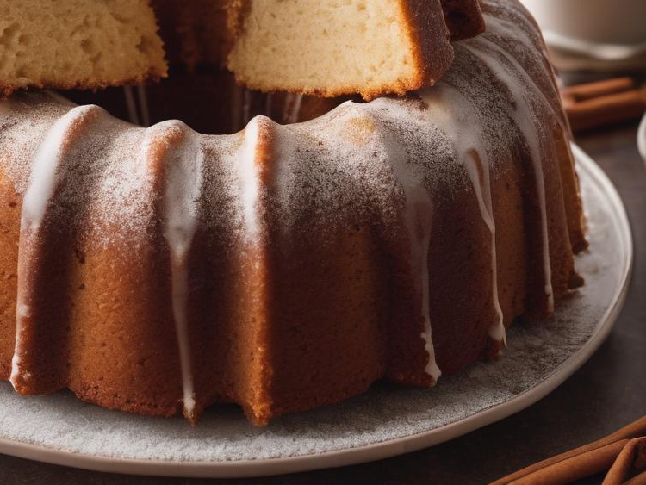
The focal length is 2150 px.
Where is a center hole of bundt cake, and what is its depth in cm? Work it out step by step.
Location: (202, 102)
Endpoints: (65, 94), (335, 105)
Size in the image = sqrt((335 - 65)**2 + (105 - 94)**2) = 270 px
Actual size ~ 9.5 cm
Depth = focal length * actual size / size in the image = 2150 * 9.5 / 270 = 75.6 cm
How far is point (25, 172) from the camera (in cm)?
65.0
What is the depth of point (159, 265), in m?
0.638
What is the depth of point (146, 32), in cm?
70.3
